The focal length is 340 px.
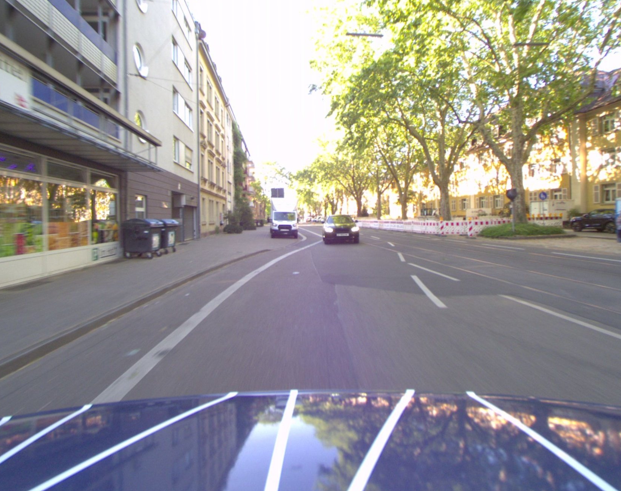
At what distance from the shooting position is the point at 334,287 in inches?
328

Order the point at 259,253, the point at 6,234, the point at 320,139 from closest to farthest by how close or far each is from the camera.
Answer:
1. the point at 6,234
2. the point at 259,253
3. the point at 320,139

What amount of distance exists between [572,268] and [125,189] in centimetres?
1468

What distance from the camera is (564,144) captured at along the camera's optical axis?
3287cm

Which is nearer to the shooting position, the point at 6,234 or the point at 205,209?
the point at 6,234

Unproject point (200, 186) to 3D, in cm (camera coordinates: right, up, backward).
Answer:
(-793, 420, -2371)

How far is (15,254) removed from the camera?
718 centimetres

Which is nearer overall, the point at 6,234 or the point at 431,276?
the point at 6,234

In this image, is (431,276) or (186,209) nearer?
(431,276)

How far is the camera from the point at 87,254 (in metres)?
9.92

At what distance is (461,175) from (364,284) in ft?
160

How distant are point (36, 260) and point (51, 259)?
546 millimetres

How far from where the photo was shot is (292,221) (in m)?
25.6

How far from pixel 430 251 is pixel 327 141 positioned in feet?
143

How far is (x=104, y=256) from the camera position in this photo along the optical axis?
1093 cm

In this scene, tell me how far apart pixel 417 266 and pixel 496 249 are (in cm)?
739

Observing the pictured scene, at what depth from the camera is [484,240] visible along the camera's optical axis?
23.1 metres

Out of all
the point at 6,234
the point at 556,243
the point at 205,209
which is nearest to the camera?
the point at 6,234

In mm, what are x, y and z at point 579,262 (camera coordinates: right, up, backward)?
(8985, -504, -12130)

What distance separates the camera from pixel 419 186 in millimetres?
66238

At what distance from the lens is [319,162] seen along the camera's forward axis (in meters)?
61.4

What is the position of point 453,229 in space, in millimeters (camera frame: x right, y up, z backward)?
(10809, 1318, -26960)

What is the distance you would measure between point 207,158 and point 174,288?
70.2 feet
